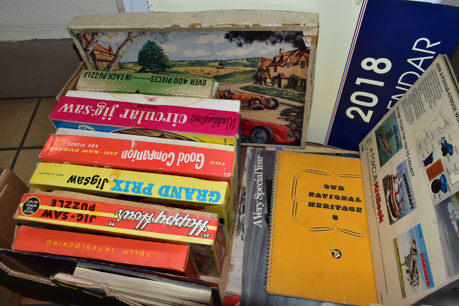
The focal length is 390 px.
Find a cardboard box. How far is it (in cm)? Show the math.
Position in the image: (108, 249)
Edge pixels: (14, 236), (195, 263)
Span in the image = √((195 - 14)² + (263 - 236)²) = 183 px
Real span ≈ 19.5 cm
Depth = focal length × real span / span in the image = 390 × 19.5 / 183 = 41.6 cm
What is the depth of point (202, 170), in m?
0.447
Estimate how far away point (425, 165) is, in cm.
42.6
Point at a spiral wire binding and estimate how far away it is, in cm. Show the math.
Position in the image: (271, 219)
Edge pixels: (265, 290), (276, 152)
Span in the image = √((276 - 265)² + (290 - 152)²) = 138 px
Real span ≈ 18.5 cm
Depth = focal length × real span / span in the image = 390 × 18.5 / 138 = 52.3 cm
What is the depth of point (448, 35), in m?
0.434
